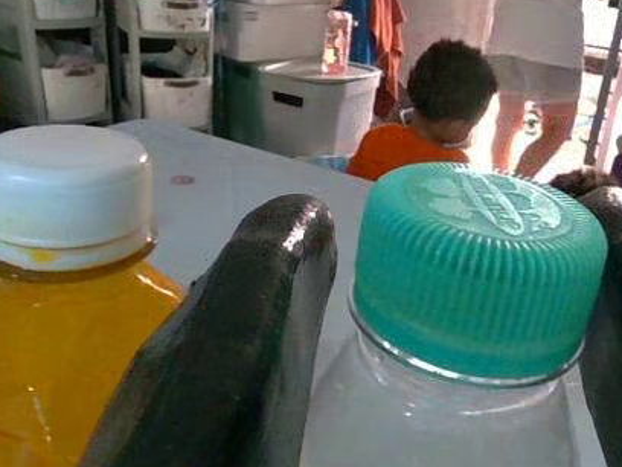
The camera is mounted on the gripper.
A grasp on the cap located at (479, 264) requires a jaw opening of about 0.031 meters.
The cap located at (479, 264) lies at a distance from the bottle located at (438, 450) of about 0.031 meters.
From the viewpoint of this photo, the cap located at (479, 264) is 0.069 meters away.
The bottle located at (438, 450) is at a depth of 0.083 meters.
